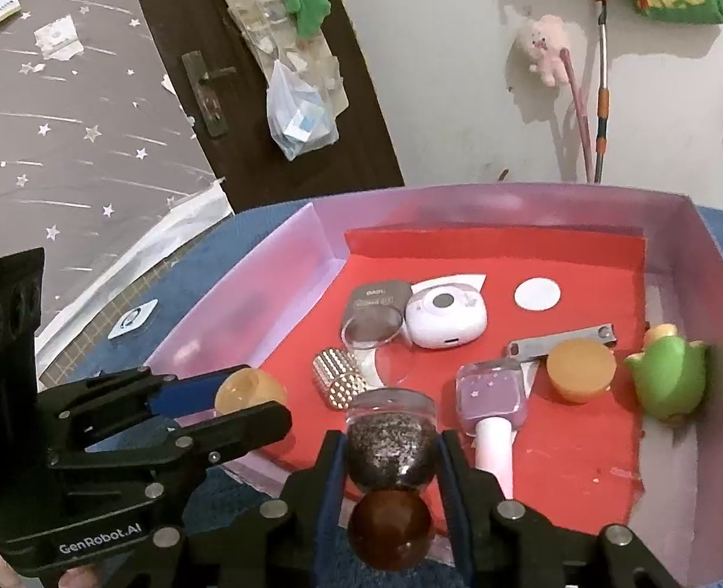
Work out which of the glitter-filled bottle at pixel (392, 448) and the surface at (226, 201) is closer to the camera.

the glitter-filled bottle at pixel (392, 448)

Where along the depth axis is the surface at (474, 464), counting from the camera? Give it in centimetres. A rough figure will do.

about 15 centimetres

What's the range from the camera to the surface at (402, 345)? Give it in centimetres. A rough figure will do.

about 23 centimetres

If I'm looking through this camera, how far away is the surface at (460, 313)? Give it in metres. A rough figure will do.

about 0.21 metres

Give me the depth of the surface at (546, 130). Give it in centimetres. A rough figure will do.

about 107 centimetres

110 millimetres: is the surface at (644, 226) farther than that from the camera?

yes

